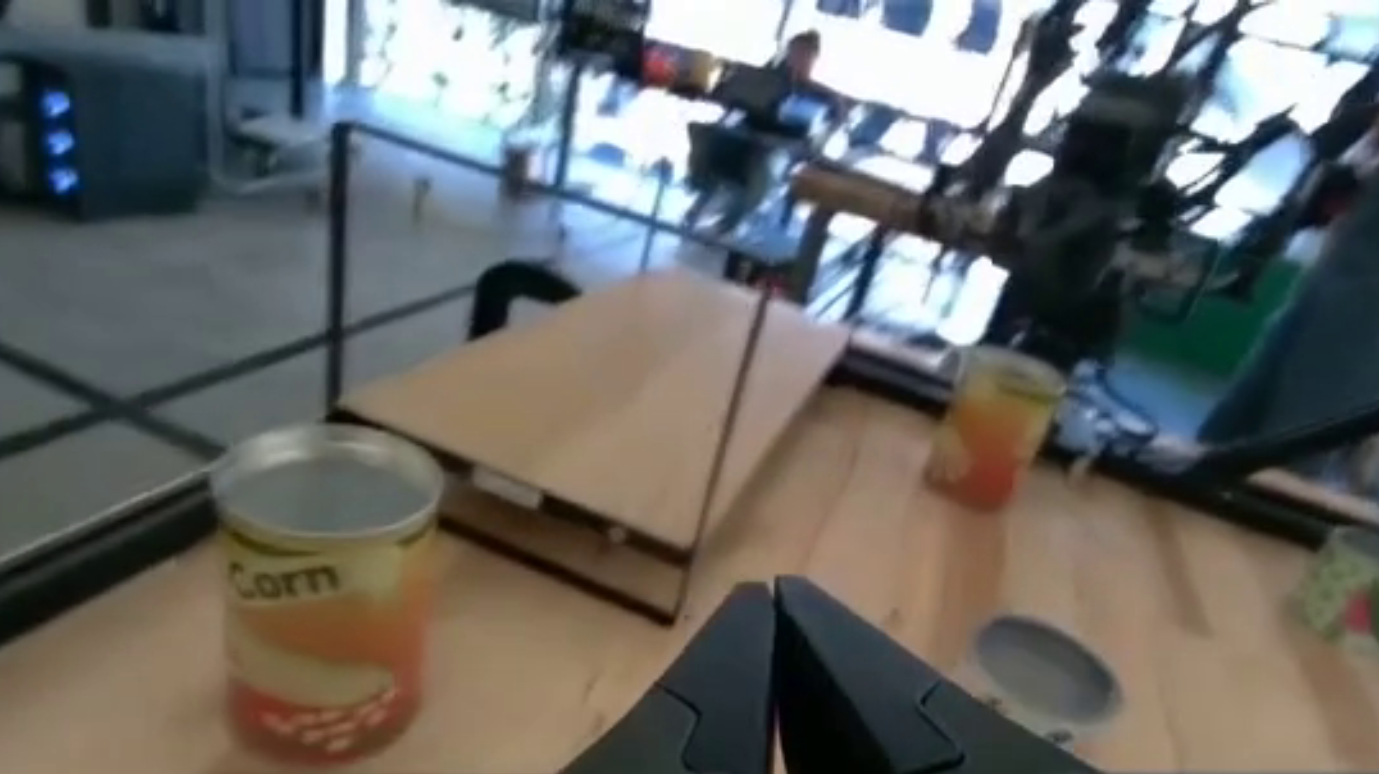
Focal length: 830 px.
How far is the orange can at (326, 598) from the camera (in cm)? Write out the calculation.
Actual size ~ 11.4 cm
Edge pixels: (326, 426), (326, 759)
Apparent size = 759 - 426 = 333 px
Distance from the camera = focal length * actual size / apparent size = 830 * 11.4 / 333 = 28.4 cm
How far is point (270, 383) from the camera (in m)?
2.033
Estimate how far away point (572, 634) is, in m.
0.376
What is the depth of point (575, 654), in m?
0.365
